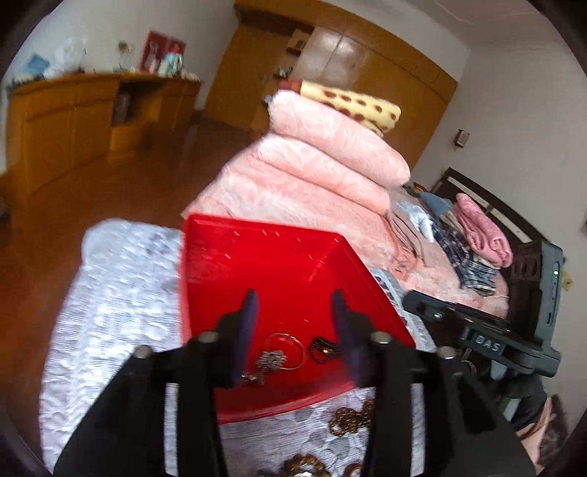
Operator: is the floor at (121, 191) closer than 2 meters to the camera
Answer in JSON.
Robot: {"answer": true}
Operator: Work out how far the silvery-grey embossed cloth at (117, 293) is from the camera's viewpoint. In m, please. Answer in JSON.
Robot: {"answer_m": 0.189}
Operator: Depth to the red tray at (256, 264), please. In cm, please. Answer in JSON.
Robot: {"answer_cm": 33.3}
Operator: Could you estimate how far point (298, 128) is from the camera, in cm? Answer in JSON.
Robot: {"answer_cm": 78.1}
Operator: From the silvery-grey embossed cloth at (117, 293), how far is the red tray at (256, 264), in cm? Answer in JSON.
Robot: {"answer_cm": 20.3}
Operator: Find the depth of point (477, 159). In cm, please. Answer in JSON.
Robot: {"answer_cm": 184.5}
